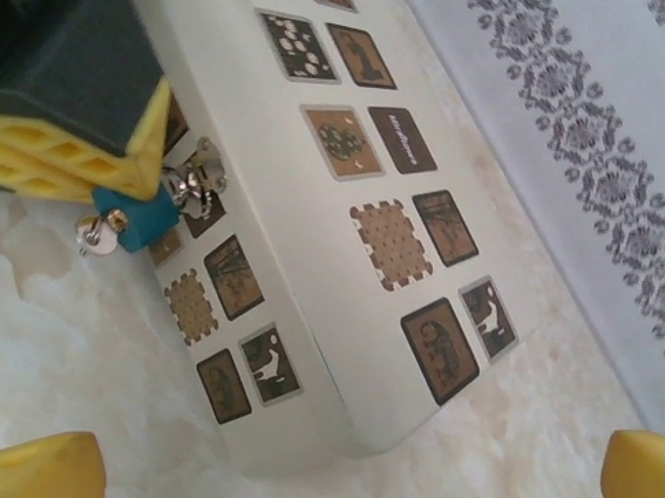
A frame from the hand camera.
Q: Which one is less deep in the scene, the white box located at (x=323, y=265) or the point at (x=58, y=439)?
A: The point at (x=58, y=439)
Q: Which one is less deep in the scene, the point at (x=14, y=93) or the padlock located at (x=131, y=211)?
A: The point at (x=14, y=93)
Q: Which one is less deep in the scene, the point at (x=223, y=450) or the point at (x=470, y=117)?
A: The point at (x=223, y=450)
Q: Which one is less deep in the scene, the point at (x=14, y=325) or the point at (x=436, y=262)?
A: The point at (x=14, y=325)
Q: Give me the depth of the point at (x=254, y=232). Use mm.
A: About 203 mm
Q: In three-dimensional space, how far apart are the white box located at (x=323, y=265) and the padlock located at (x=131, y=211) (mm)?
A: About 71 mm
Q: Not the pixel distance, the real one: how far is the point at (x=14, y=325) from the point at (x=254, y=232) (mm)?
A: About 107 mm
